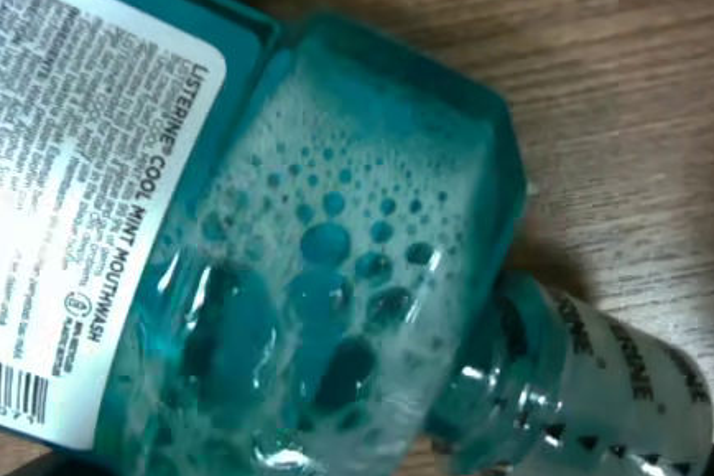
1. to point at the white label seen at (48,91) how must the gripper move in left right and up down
42 mm left and 62 mm up, roughly.
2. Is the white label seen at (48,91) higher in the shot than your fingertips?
Yes.
